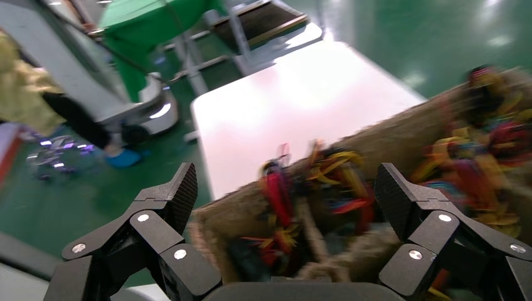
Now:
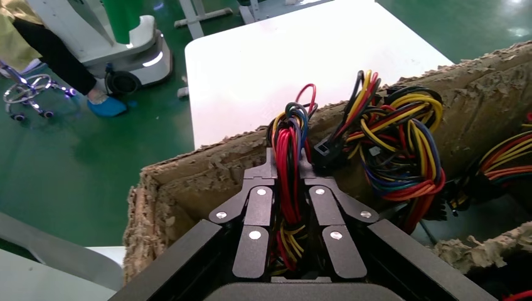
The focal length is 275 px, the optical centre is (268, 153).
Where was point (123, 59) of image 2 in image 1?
[134, 114]
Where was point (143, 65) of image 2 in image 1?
[153, 117]
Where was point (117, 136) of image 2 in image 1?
[134, 184]
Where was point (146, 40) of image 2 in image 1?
[154, 95]
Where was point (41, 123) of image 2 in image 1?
[62, 180]
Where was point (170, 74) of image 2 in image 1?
[178, 122]
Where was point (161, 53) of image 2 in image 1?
[169, 105]
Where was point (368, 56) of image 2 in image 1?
[346, 96]
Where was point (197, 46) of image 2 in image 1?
[203, 102]
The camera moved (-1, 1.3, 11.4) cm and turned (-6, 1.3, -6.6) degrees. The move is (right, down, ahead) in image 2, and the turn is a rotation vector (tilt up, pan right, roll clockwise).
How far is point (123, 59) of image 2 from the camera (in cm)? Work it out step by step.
Match in image 1: (134, 114)
Lens distortion: small
Without the rotation = (134, 114) rotated by (6, -1.3, 6.6) degrees = (130, 67)
Parallax in y = 67 - 59 = 8 px, too small to triangulate
Estimated depth: about 155.0 cm
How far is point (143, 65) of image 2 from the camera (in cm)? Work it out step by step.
Match in image 1: (153, 117)
Lens distortion: small
Without the rotation = (153, 117) rotated by (6, -1.3, 6.6) degrees = (150, 73)
Parallax in y = 73 - 65 = 8 px, too small to triangulate
Estimated depth: about 159.5 cm
